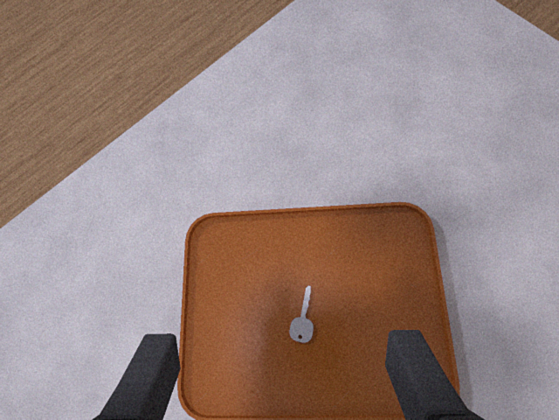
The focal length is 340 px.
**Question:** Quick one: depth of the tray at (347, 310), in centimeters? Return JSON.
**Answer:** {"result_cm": 33.1}

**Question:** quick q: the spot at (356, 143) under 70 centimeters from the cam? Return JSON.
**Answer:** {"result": true}

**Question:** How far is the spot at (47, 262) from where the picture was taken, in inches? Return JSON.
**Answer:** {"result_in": 15.0}

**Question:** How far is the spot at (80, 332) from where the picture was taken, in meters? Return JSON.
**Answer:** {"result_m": 0.356}

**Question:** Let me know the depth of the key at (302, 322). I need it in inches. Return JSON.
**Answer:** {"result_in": 13.0}

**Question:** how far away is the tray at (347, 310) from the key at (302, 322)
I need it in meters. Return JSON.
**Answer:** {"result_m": 0.045}

